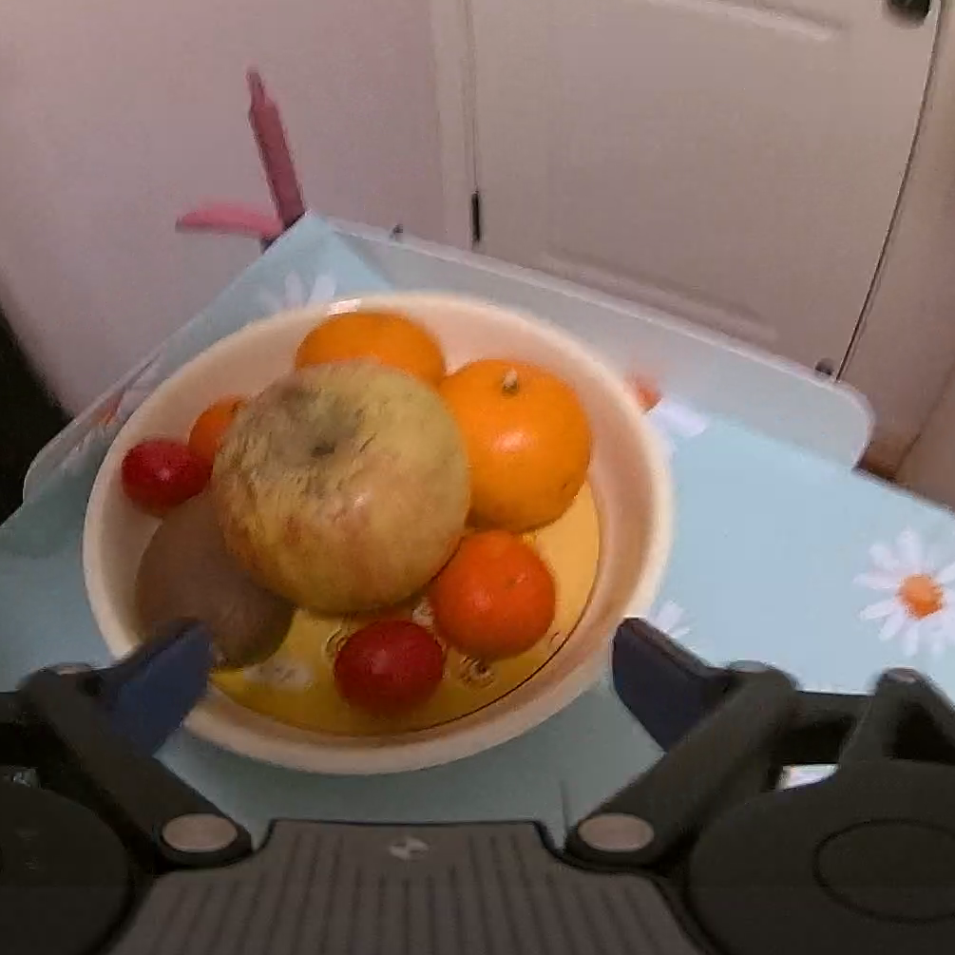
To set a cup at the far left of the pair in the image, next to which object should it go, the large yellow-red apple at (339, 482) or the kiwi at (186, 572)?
The kiwi.

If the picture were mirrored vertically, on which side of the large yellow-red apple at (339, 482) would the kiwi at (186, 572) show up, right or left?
Left.

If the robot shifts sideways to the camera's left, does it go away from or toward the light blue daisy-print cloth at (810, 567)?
Away from.

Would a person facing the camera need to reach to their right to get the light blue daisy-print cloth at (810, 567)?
No.

